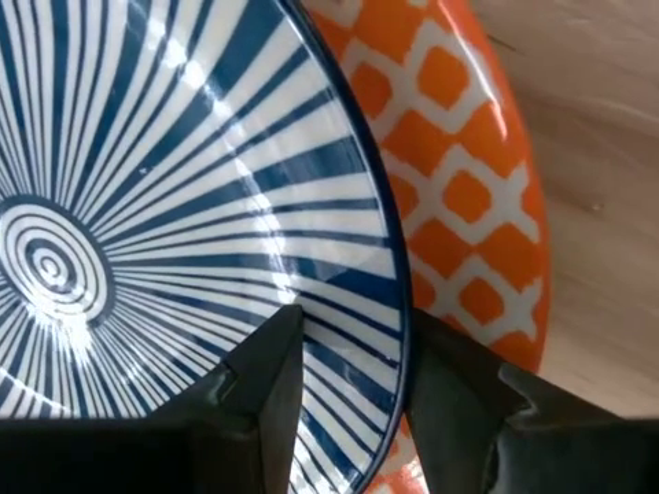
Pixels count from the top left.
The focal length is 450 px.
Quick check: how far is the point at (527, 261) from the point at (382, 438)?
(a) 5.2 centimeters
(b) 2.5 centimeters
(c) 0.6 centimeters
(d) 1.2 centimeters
a
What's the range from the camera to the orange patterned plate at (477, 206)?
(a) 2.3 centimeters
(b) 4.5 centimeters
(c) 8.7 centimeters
c
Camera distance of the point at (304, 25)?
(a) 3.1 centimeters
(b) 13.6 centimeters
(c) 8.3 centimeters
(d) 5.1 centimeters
c
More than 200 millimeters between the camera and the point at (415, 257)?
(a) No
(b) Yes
a
